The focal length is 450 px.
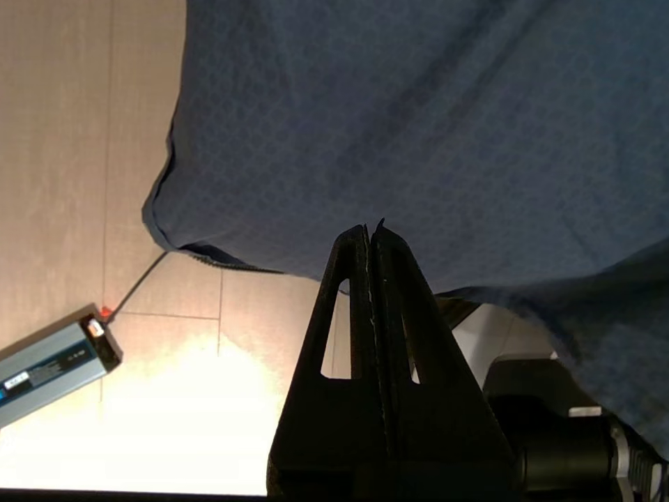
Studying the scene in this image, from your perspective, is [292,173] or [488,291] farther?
[488,291]

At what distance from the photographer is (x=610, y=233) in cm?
24.6

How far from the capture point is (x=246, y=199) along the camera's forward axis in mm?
248

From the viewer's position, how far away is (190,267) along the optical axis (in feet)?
2.942

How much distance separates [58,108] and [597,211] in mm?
937

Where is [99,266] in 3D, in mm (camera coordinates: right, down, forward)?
(-466, 31, 894)

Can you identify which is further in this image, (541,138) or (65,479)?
(65,479)

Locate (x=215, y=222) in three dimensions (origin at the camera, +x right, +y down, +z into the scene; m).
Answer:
(-0.071, -0.017, 0.272)

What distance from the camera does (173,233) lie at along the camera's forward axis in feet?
0.988

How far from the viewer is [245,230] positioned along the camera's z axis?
269mm

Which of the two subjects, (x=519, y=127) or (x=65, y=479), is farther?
(x=65, y=479)

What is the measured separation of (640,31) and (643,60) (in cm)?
1.2

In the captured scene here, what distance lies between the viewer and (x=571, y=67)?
20.1 centimetres

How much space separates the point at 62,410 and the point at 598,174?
1044 millimetres

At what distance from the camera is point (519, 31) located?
7.59 inches

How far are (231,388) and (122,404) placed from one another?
8.90 inches

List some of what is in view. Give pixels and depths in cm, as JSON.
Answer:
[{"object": "bed", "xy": [474, 125], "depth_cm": 21.0}]

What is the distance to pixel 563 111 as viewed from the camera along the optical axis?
0.208 metres
